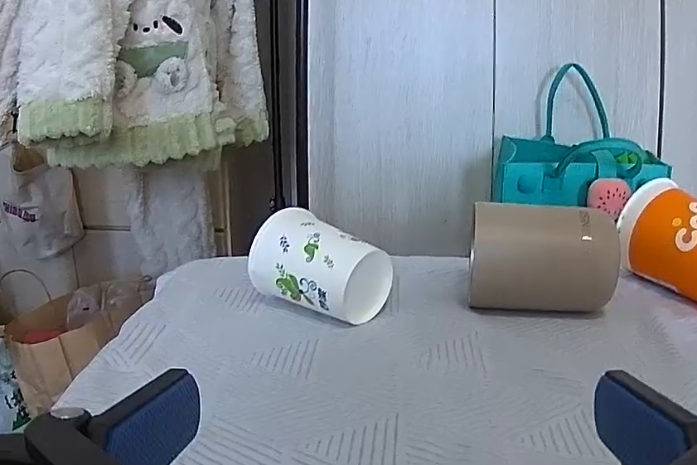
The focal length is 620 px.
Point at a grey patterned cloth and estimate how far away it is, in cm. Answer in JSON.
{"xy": [435, 420], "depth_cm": 29.2}
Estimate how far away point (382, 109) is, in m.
1.106
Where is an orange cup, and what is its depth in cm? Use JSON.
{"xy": [680, 244], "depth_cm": 44.4}
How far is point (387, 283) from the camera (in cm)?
42.7
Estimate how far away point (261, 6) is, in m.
1.270
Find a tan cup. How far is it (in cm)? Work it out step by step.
Position in the image: (532, 255)
Edge pixels: (542, 310), (547, 207)
Span in the image = sqrt((547 - 542)^2 + (310 - 207)^2) = 103 px
Actual span: about 7.3 cm
Distance = focal length * actual span / span in the image = 620 * 7.3 / 103 = 43.9 cm
